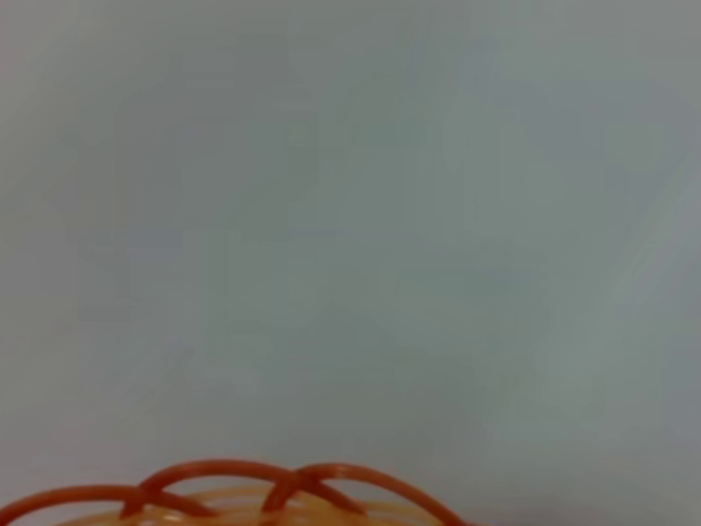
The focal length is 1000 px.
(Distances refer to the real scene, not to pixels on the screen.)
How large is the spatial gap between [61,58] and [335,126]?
0.092 m

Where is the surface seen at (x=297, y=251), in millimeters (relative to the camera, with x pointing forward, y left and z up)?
(272, 14, 3)

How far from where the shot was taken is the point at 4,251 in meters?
0.291

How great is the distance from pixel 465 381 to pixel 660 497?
0.053 meters

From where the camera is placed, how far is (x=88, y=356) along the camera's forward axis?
0.881ft

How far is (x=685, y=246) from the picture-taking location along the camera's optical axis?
25.3cm

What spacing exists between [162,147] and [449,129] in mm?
84

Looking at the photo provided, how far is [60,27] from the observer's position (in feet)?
1.059

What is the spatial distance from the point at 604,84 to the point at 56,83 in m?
0.163

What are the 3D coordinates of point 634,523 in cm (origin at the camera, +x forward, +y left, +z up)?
(22.4, -6.5, -6.0)

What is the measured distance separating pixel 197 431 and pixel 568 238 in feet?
0.352

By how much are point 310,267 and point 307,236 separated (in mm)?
10

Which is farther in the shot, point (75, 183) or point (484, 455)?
point (75, 183)

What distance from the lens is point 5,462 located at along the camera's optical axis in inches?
10.09

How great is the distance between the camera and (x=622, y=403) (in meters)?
0.236

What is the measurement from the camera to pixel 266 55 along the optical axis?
30.5cm

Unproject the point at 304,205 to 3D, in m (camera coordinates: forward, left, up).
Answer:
(0.279, 0.013, 0.016)

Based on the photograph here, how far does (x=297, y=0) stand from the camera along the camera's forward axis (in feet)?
1.024

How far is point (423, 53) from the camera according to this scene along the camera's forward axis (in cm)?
29.4
